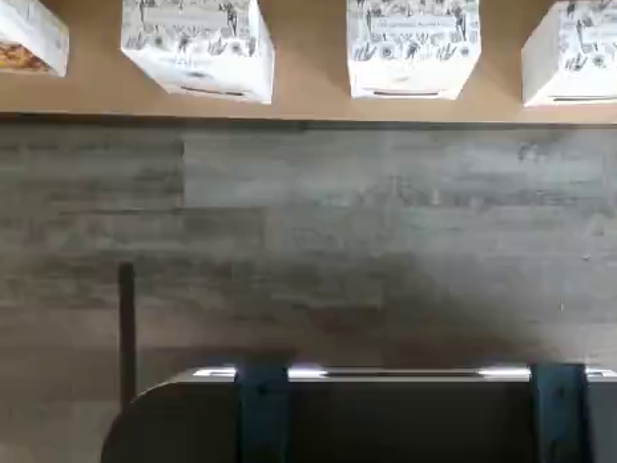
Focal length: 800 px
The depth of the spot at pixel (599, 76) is 0.753 meters.
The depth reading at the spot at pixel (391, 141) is 0.997 meters.
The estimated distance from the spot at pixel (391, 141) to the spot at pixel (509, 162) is 0.148 meters.
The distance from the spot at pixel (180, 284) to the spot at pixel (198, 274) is 0.026 meters.
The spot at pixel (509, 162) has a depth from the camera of 0.984 meters.
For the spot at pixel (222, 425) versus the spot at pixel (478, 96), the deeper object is the spot at pixel (478, 96).
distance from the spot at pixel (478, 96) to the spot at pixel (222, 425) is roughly 0.490 meters
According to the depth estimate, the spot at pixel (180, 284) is 1.011 meters from the camera.
